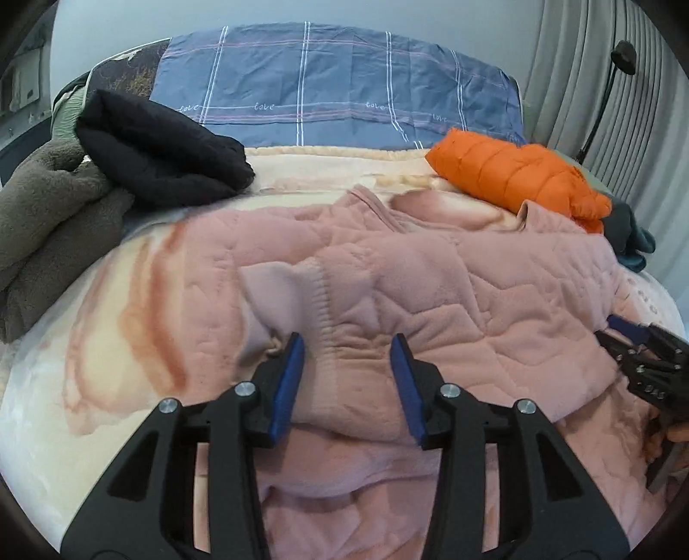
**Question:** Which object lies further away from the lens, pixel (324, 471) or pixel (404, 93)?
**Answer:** Pixel (404, 93).

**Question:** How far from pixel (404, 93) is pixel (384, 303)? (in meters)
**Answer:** ~0.860 m.

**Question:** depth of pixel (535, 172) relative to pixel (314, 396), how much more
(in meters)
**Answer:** ~0.177 m.

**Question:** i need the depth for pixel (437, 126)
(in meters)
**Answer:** ~0.753 m.

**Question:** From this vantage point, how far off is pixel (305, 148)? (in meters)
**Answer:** ~0.555 m.

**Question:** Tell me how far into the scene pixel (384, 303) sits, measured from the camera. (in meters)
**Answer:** ~0.123 m.

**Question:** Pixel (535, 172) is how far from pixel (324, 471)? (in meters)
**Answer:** ~0.394 m.

